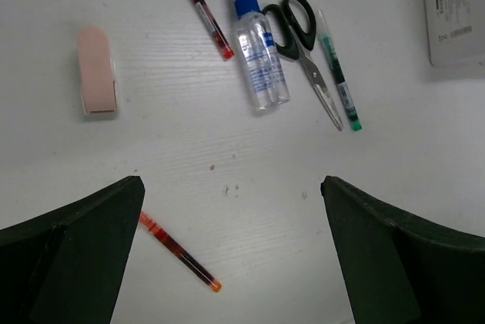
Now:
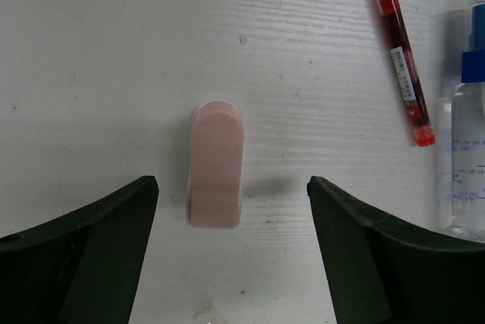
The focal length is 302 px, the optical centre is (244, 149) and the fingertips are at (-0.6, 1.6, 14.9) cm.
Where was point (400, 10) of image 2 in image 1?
out of view
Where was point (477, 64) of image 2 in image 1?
[242, 4]
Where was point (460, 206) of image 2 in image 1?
[264, 94]
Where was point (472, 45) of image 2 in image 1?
out of view
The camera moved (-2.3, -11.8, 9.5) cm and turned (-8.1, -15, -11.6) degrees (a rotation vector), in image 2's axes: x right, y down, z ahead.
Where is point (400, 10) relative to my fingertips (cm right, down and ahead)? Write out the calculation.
Match in image 1: out of view, so can't triangulate
Estimated depth ≈ 15.3 cm
Right of the camera = (x - centre x) × depth / focal length = (400 - 244) × 15.3 / 302 = 7.9 cm
Down from the camera = (y - centre y) × depth / focal length = (10 - 149) × 15.3 / 302 = -7.0 cm
Offset = (right, down, depth) - fingertips = (7.9, -7.0, 15.3) - (-0.6, 1.6, 14.9) = (8.5, -8.6, 0.4) cm
Is that point where the fingertips would close? no
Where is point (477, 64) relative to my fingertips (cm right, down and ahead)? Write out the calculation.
Match in image 1: (242, 4)
Lens distortion: small
Corrected for the turn = (242, 4) rotated by (8.1, 15, 11.6) degrees = (364, -50)
Parallax in y = -50 - 64 = -114 px
Pixels from centre = -50 - 149 = -199 px
Depth = (focal length × move down - pixels from centre × move ahead) / parallax = (302 × (-11.8) - (-199) × 9.5) / (-114) = (-3563.6 - (-1890.5)) / (-114) = -1673.1 / (-114) = 14.7 cm
Right of the camera ≈ 11.5 cm
Down from the camera ≈ -4.2 cm
Offset = (right, down, depth) - fingertips = (11.5, -4.2, 14.7) - (-0.6, 1.6, 14.9) = (12.1, -5.8, -0.2) cm
Is that point where the fingertips would close? no
